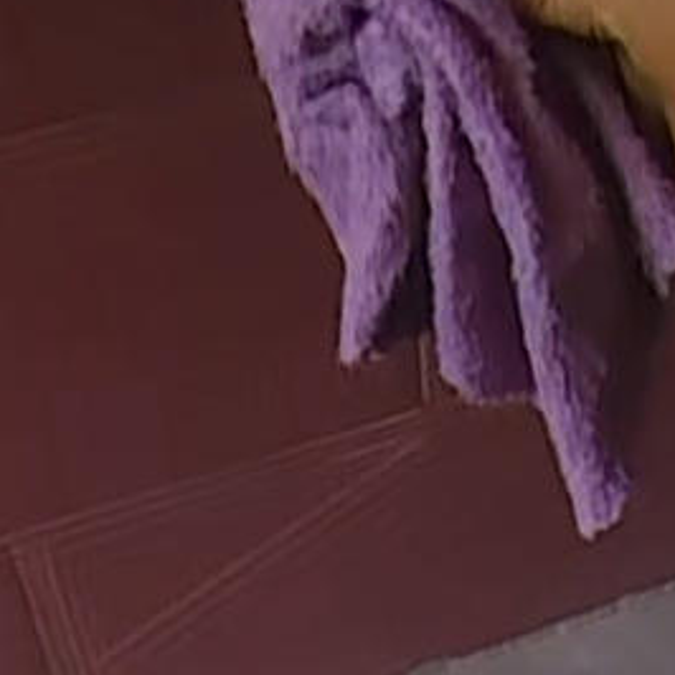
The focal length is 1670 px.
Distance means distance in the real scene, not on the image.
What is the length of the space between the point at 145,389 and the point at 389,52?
398 millimetres

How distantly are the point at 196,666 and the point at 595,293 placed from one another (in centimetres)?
46.9

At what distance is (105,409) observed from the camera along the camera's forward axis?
2.627 feet

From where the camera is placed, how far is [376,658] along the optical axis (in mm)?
908

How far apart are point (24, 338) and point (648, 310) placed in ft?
1.14

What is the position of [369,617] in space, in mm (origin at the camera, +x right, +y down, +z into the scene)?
(17, 151, 893)

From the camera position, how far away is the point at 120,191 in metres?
0.70

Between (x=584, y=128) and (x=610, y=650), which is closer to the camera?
(x=584, y=128)

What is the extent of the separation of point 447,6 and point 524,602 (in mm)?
556

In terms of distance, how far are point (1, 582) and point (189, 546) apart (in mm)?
90

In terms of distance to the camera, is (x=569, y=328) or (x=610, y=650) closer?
(x=569, y=328)

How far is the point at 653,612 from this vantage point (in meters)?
0.96

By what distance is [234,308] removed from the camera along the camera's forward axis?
0.80 metres

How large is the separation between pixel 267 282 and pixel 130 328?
69mm

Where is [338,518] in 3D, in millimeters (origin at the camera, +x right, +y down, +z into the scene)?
(1, 92, 840)

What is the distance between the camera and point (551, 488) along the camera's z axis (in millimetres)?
883

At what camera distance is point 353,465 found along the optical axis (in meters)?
0.82

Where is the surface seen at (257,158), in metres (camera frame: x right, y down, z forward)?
(-0.034, -0.077, 0.729)

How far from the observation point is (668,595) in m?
0.96

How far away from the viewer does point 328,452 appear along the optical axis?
0.81 metres
